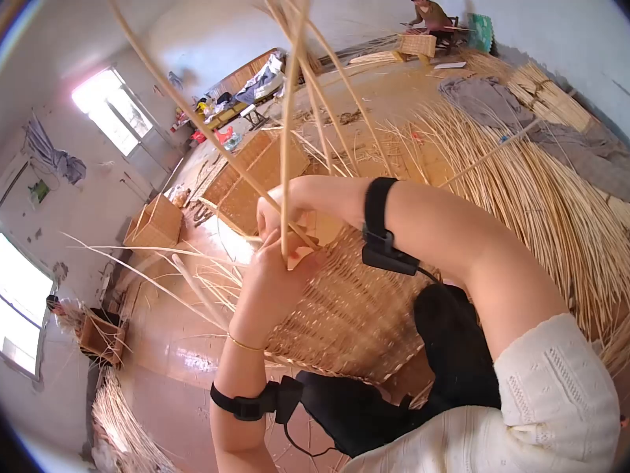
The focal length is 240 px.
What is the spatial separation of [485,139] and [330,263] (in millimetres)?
1562

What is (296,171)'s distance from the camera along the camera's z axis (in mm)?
1847

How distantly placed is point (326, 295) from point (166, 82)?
261.22 inches

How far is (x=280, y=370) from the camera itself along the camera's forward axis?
104.3 cm

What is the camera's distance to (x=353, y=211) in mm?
234

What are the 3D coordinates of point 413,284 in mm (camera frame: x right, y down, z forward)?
(216, 106, 492)

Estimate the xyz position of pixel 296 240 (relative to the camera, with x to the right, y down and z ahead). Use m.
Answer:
(-0.022, 0.005, 0.284)

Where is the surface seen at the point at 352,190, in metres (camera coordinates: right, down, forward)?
(0.036, -0.045, 0.231)

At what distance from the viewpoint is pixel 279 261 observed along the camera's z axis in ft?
0.850

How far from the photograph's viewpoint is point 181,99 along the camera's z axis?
4.729 metres

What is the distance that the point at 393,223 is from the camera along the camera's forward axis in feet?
0.706

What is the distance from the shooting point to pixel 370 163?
1.505m

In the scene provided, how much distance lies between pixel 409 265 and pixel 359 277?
0.401 ft

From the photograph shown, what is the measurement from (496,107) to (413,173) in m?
0.977

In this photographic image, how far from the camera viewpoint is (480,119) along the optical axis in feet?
4.347

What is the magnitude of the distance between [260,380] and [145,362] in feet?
7.518

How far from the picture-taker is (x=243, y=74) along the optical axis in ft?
15.535
